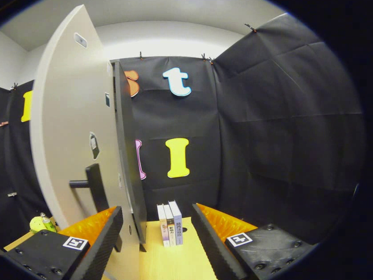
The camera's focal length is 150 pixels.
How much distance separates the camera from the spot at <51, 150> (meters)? I'd estimate 0.08 m.
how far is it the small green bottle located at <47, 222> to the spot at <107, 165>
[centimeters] My estimate is 71 cm.
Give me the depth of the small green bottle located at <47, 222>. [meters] The camera is 0.37 m from the small green bottle located at <47, 222>.
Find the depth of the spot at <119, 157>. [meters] It's 0.38 m away.
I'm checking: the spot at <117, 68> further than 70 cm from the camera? No.
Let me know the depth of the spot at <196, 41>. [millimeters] Close to 1051 mm.
